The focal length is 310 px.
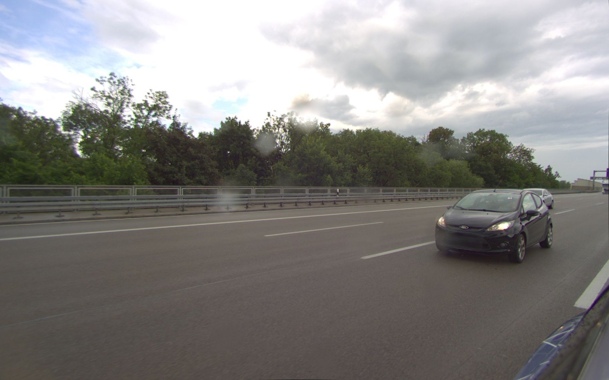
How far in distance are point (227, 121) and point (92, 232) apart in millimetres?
41943

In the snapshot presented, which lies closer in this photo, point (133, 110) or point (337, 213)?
point (337, 213)

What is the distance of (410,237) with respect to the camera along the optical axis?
9.10 m

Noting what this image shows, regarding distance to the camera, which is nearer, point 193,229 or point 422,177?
point 193,229

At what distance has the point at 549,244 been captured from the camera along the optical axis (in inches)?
319

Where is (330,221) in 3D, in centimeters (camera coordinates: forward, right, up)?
(1336, 127, -142)

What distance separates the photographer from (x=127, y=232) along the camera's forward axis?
384 inches

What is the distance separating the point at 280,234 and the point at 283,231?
0.66 m

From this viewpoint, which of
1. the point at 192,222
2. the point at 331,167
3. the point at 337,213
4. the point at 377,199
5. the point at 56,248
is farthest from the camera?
the point at 331,167

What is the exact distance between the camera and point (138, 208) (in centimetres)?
1884

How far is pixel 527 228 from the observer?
21.2ft

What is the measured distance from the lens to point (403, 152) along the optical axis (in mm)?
39031

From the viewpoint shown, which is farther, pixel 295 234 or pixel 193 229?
pixel 193 229

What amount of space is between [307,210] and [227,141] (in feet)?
101

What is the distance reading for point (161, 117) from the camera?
114 ft

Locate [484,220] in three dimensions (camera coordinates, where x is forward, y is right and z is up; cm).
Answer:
(655, 382, -68)

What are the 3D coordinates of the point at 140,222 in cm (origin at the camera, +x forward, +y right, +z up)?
(1226, -624, -136)

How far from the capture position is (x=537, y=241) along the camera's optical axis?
7.07 m

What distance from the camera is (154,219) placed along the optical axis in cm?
1358

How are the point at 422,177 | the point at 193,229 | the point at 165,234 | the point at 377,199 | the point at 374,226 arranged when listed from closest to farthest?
the point at 165,234
the point at 193,229
the point at 374,226
the point at 377,199
the point at 422,177

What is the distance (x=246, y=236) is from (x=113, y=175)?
17.2m

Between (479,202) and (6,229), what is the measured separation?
14.3 meters

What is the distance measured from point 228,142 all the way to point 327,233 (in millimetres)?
46598
